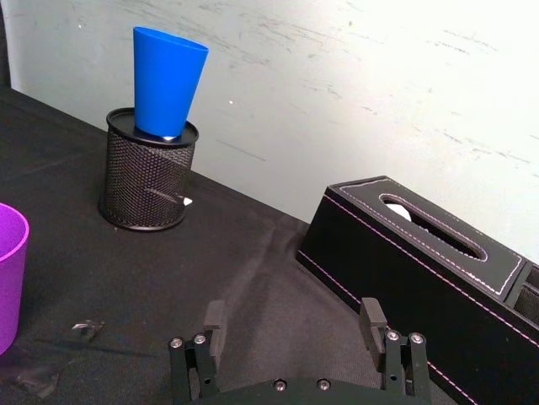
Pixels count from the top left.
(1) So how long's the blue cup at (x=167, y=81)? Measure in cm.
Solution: 9.5 cm
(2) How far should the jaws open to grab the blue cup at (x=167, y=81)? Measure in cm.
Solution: 5.1 cm
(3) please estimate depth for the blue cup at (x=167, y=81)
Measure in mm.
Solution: 271 mm
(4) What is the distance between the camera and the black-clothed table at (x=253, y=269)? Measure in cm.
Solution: 33.2 cm
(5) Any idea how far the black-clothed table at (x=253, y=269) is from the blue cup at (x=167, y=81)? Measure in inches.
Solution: 7.5 in
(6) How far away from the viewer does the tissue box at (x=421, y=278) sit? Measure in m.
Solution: 0.277 m
